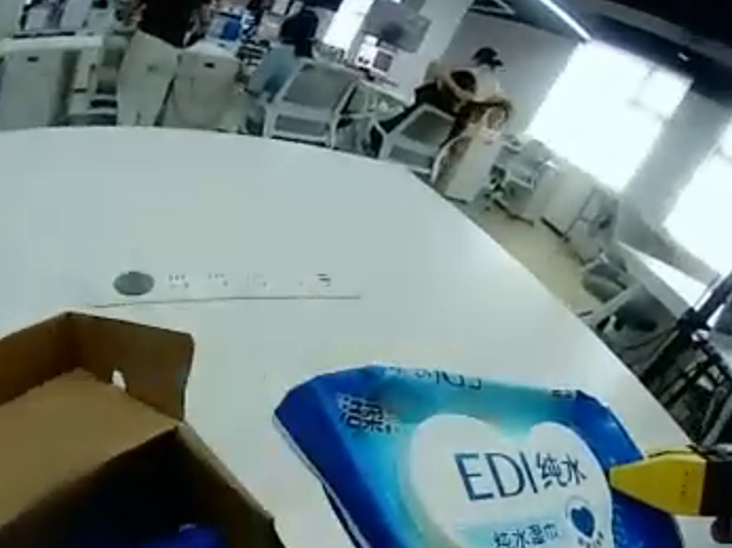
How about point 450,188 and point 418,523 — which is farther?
point 450,188

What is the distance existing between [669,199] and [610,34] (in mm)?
2052

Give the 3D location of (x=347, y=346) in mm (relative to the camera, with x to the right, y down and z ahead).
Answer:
(-18, 69, 418)

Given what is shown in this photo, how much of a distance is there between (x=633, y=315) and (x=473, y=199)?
2248 millimetres

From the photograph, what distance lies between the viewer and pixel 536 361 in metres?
0.536

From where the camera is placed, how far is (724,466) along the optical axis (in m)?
0.129

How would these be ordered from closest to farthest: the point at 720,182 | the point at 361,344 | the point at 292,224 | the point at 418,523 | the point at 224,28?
the point at 418,523
the point at 361,344
the point at 292,224
the point at 720,182
the point at 224,28

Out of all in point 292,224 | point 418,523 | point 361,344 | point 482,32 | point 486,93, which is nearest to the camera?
point 418,523

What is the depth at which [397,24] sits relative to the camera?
3.113m

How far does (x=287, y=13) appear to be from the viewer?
2692 millimetres

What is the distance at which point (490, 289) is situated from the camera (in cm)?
67.0

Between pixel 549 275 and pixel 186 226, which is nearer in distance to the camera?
pixel 186 226

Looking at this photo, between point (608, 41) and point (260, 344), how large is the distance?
526.5 cm

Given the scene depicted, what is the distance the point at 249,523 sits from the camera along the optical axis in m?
0.156

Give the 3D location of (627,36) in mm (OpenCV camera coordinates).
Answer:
(2627, -2811, 3756)

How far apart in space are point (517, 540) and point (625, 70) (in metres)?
5.142

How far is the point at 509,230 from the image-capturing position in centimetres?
370.9

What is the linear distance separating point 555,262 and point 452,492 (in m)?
3.698

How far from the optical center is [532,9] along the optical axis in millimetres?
4290

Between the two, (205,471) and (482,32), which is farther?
(482,32)

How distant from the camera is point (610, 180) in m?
3.979

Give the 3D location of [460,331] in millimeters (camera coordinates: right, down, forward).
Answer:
(114, 69, 523)

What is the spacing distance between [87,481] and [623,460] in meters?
0.239
